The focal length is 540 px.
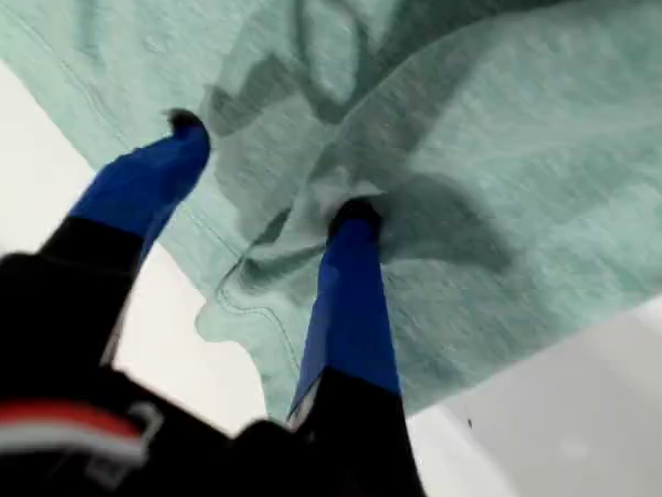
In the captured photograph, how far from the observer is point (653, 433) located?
138 mm

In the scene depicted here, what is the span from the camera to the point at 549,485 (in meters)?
0.161

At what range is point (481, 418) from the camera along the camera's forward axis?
162 millimetres

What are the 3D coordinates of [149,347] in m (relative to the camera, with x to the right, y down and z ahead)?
(-0.081, 0.044, 0.243)

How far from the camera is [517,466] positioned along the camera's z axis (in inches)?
6.44

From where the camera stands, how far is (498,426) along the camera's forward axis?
0.525 feet

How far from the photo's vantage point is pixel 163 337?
236 millimetres

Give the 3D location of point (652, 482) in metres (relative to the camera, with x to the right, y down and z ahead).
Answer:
(0.085, 0.062, 0.144)

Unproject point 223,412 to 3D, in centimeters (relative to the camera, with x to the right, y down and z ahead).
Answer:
(-4.8, 7.3, 24.1)

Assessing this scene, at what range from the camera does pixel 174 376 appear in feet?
0.804

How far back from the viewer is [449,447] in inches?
6.78

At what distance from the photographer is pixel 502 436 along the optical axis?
161 millimetres
